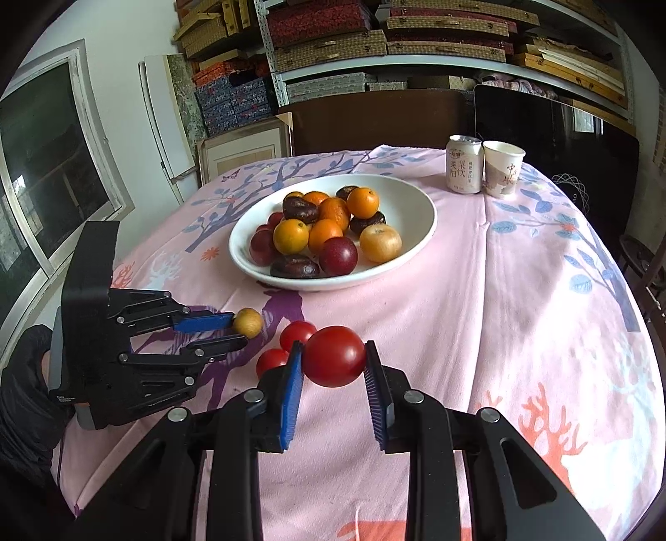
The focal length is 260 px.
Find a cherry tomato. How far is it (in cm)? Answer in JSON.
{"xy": [334, 353], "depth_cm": 10.5}
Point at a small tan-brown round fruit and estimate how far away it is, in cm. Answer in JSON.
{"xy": [380, 241], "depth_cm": 24.2}
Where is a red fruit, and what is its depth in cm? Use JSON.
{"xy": [338, 256], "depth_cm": 23.2}
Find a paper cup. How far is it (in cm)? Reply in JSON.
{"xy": [503, 158], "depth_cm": 28.6}
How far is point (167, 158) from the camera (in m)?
1.131
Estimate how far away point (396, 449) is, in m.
0.065
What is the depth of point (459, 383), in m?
0.160
